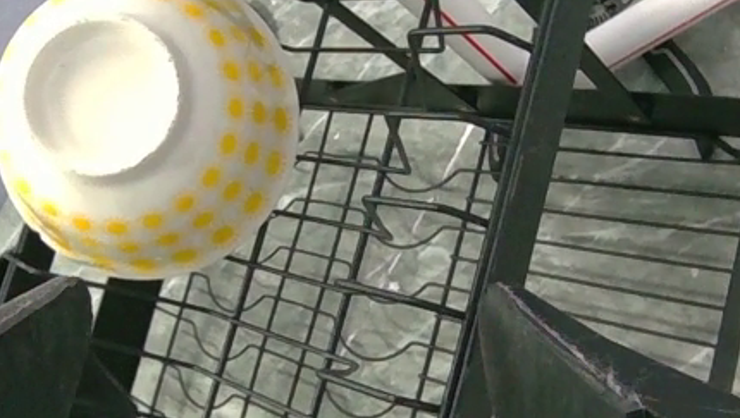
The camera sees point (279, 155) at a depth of 27 cm.
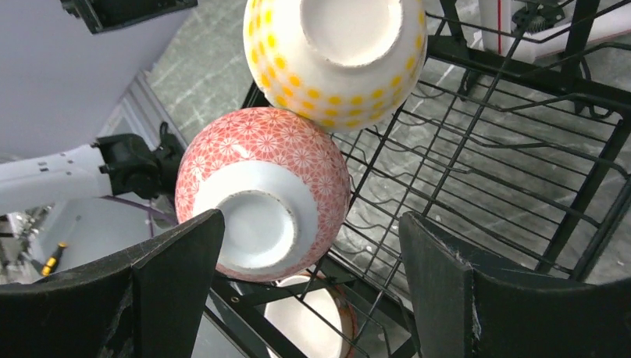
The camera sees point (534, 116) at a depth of 36 cm.
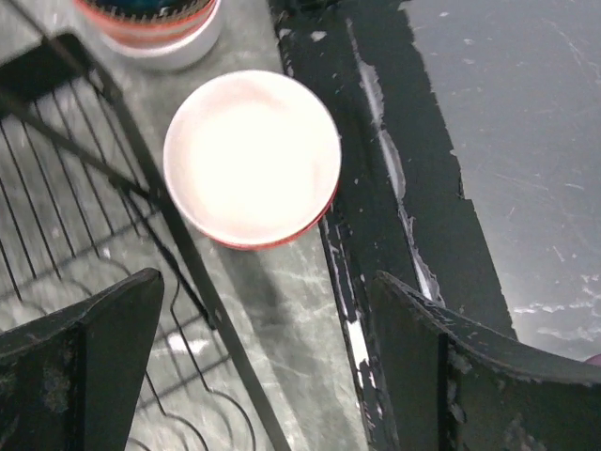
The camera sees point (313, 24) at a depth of 37 cm.
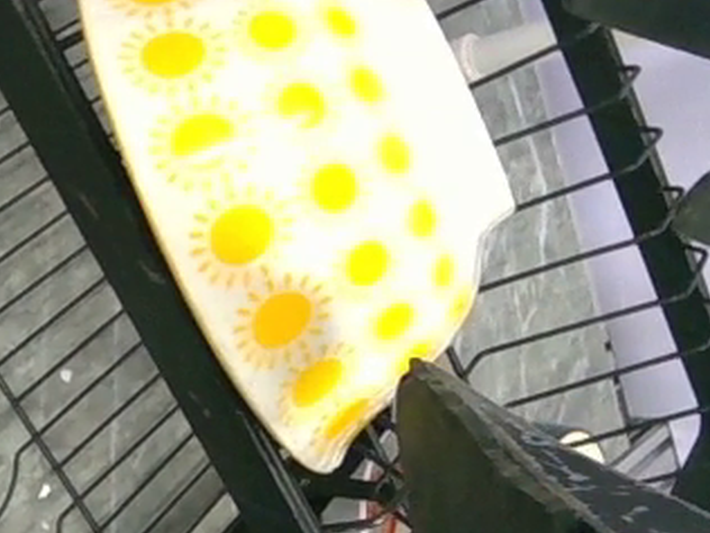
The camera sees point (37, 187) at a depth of 43 cm.
